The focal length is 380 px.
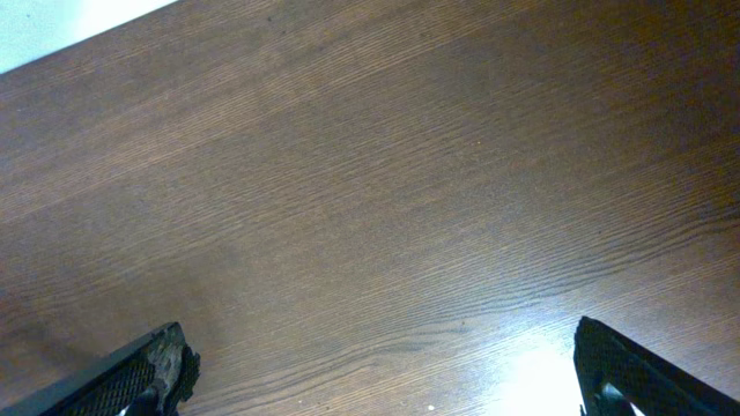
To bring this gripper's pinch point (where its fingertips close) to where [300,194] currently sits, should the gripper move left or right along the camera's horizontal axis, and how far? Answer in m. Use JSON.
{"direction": "left", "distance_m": 0.067}

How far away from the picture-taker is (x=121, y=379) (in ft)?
0.219

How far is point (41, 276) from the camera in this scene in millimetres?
388

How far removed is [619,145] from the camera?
37.0cm

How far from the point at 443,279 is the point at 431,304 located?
28mm

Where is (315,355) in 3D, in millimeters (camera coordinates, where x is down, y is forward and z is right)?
(150, 376, -52)

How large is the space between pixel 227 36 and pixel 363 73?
0.482 ft

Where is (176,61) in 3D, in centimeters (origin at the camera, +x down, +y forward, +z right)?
(-15.0, 38.6, -19.7)

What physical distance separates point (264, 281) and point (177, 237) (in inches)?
3.96

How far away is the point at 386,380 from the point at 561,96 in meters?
0.334

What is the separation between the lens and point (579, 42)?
1.223ft

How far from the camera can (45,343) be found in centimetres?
38.6

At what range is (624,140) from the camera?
1.213 feet

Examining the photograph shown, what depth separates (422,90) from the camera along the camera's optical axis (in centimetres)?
37.7

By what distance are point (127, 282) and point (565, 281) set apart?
444 mm

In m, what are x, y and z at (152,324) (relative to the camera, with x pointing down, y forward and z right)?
(0.121, 0.383, -0.221)

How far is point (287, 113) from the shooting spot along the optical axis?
1.251ft

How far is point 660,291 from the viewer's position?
1.203 ft

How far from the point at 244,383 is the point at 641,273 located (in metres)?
0.411

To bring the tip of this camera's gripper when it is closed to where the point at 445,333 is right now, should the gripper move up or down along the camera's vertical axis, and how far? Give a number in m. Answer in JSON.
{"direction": "down", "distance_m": 0.091}

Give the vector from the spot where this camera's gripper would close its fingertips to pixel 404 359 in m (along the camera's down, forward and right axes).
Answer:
(0.118, 0.279, 0.038)

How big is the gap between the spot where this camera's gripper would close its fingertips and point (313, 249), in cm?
28.8
